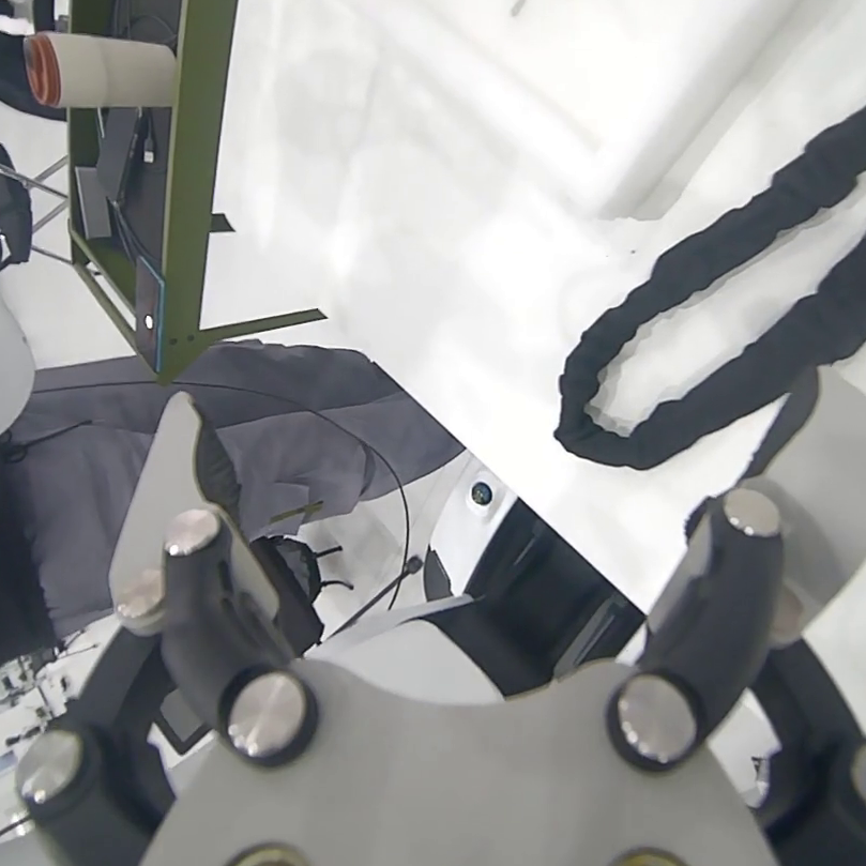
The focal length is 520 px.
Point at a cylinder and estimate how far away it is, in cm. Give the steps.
Location: (70, 69)
Edges: (100, 36), (100, 106)
Span in the image = 106 - 36 = 70 px
Actual span ~ 7.7 cm
Depth = focal length * actual span / span in the image = 520 * 7.7 / 70 = 57.2 cm
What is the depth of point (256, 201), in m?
0.494
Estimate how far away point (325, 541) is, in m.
2.199
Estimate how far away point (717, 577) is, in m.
0.069
